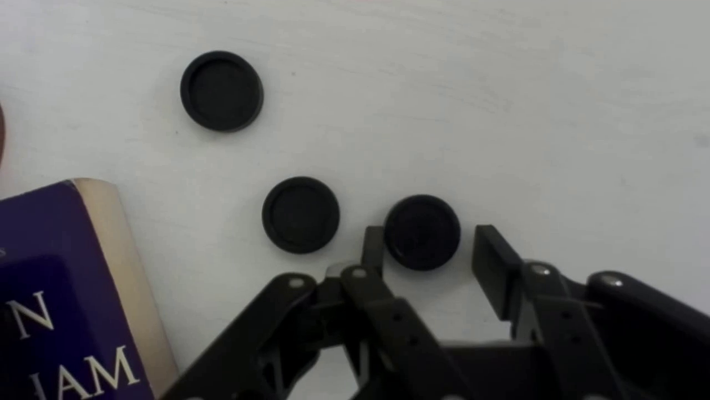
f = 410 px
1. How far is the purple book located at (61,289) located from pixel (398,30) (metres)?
Roughly 0.159 metres in a straight line.
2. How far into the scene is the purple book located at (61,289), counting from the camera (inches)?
Around 5.5 inches.
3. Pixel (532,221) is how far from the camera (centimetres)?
Looks like 17.4 centimetres.
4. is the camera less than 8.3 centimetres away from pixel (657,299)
no
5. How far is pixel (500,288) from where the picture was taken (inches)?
The depth is 5.8 inches.
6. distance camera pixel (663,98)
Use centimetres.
It's 17.3 centimetres away.
